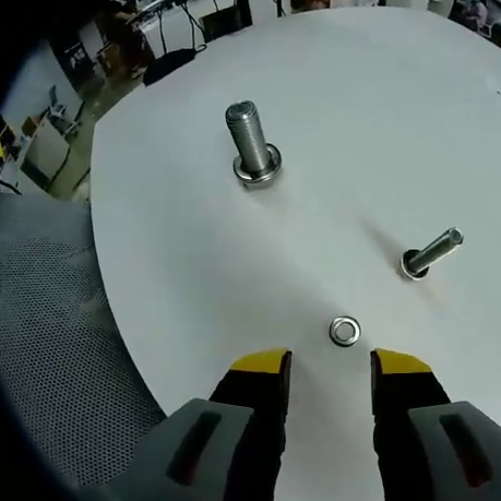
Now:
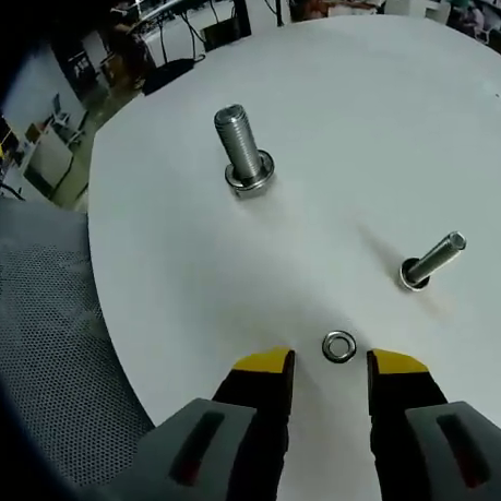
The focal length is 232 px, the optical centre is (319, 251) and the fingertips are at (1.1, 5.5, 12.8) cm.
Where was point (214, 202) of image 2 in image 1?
[219, 195]
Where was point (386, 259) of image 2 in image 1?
[388, 249]
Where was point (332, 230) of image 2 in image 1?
[336, 222]
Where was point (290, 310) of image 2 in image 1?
[295, 302]
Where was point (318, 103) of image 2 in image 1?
[322, 96]
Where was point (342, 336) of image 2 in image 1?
[348, 321]
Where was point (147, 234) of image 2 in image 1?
[153, 226]
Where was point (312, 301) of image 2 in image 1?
[315, 294]
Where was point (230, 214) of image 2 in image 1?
[237, 206]
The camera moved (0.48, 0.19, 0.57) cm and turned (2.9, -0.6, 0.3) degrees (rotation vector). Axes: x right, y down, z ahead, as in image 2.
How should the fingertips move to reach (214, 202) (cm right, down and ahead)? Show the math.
In image 1: (219, 195)
Lens distortion: too large to triangulate
Estimated depth: about 16.4 cm
Right of the camera: about -8.1 cm
Down from the camera: about -3.8 cm
From the fingertips = (right, down, depth) - fingertips = (-8.1, -3.8, 16.4) - (1.1, 5.5, 12.8) = (-9.2, -9.3, 3.6) cm
Between the fingers? no
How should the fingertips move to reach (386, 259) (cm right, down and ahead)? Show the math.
In image 1: (388, 249)
Lens distortion: small
Corrected for the turn = (388, 249) rotated by (-2.9, 0.6, -0.3) degrees = (391, 260)
Disparity in x = 391 - 386 = 5 px, too small to triangulate
Estimated depth: about 14.5 cm
Right of the camera: about 4.4 cm
Down from the camera: about 0.5 cm
From the fingertips = (right, down, depth) - fingertips = (4.4, 0.5, 14.5) - (1.1, 5.5, 12.8) = (3.3, -5.0, 1.7) cm
Between the fingers? no
